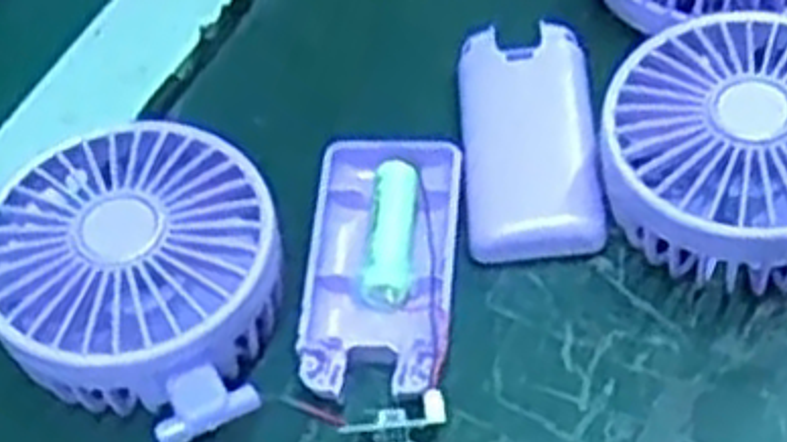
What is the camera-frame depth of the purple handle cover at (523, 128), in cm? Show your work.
Edge pixels: (540, 22), (560, 258)
Physical size across the line of sight ≈ 7.8 cm
Apparent size = √((560 - 540)² + (258 - 22)²) = 237 px
Focal length ≈ 1320 px
Depth = focal length × physical size / apparent size = 1320 × 7.8 / 237 = 43.4 cm
